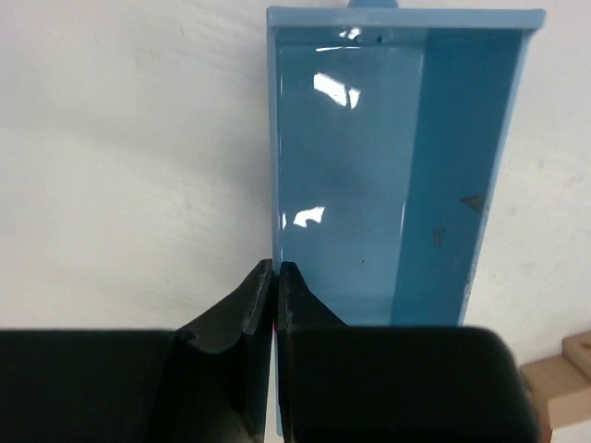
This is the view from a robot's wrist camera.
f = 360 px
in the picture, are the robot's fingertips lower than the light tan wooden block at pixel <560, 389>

No.

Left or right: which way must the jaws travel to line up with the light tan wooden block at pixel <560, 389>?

It's right for the light tan wooden block at pixel <560, 389>.

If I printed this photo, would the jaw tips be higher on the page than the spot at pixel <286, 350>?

Yes.

